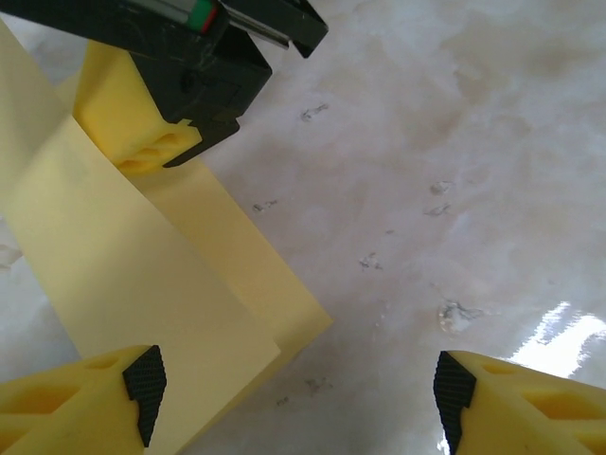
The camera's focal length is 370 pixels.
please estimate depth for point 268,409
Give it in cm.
About 15.3 cm.

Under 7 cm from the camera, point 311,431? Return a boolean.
False

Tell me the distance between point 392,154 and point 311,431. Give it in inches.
About 4.9 in.

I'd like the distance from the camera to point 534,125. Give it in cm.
About 16.9 cm.

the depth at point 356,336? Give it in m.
About 0.156 m.

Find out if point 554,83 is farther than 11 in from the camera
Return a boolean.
False

